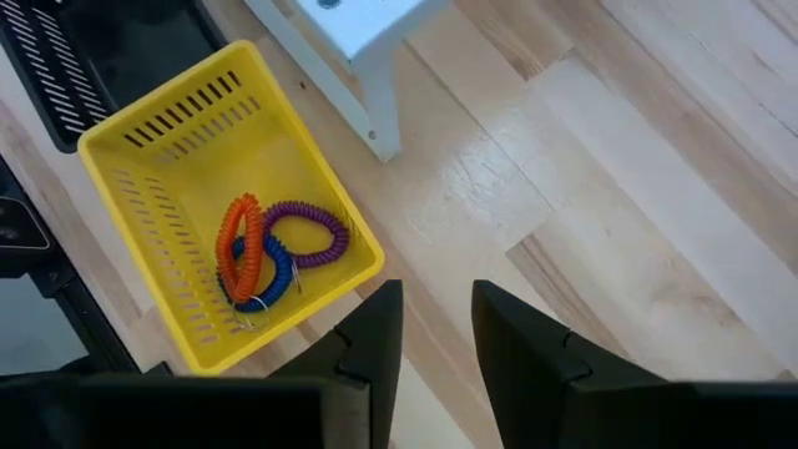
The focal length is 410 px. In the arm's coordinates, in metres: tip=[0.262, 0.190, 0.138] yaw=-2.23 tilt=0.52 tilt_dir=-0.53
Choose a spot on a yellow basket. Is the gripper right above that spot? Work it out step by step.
Yellow basket: pixel (149, 112)
Going straight down, the gripper lands at: (433, 293)
Gap right in the image ≈ -0.163 m
Gap up in the image ≈ 0.101 m
Image right, in the arm's axes = (cos(yaw), sin(yaw)) = (cos(-2.23), sin(-2.23)) = (-0.612, -0.790)
Image up, in the arm's axes = (-sin(yaw), cos(yaw)) = (0.790, -0.612)
Move = gap right · image right + gap up · image up = -0.163 · (-0.612, -0.790) + 0.101 · (0.790, -0.612) = (0.180, 0.067) m
Target = tip + move = (0.262, 0.190) + (0.180, 0.067) = (0.442, 0.257) m
Length of the move = √(0.180² + 0.067²) = 0.192 m
Lined up (within 0.02 m)? 0.192 ≥ 0.02, so no
